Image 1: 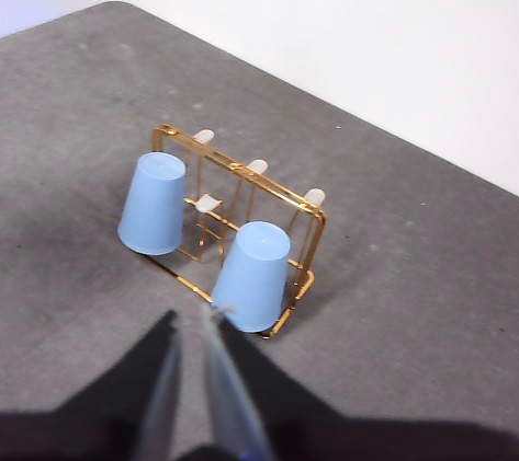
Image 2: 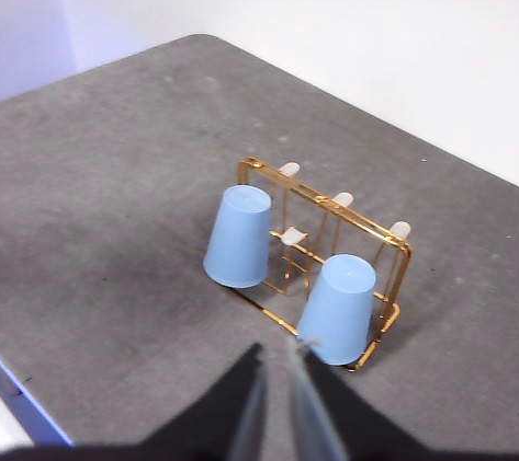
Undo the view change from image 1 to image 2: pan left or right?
right
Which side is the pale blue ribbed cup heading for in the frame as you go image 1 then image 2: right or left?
right
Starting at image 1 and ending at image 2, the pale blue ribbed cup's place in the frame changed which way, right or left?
right
